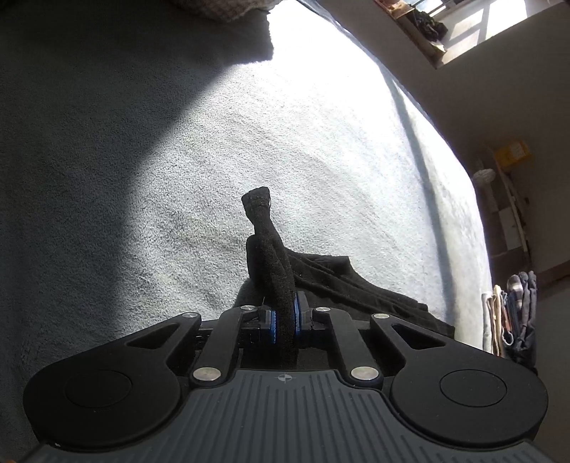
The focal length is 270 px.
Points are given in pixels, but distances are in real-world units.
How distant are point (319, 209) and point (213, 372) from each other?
0.23m

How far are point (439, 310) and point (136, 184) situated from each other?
45.8 cm

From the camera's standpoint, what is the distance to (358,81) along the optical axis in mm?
498

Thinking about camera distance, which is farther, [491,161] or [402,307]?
[491,161]

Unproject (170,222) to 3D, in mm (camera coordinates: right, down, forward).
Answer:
(-82, -9, 178)

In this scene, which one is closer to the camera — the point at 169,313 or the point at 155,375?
the point at 155,375

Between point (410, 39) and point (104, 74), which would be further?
point (410, 39)

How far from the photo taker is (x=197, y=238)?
18.8 centimetres

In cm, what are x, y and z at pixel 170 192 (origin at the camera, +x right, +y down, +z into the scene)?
(-8.5, -3.1, 18.4)

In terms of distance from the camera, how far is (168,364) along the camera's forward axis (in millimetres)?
65

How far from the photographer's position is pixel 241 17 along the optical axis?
1.079 ft

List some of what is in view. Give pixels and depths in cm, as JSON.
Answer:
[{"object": "garment", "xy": [271, 256], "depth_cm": 14.7}, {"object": "grey bed cover", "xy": [178, 178], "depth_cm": 19.1}]

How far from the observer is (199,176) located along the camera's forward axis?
203 mm

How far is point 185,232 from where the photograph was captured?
0.604 ft

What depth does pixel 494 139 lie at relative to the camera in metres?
1.37

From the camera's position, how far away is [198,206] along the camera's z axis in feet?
0.64

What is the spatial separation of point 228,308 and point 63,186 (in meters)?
0.15

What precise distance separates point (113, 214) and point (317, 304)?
177 millimetres
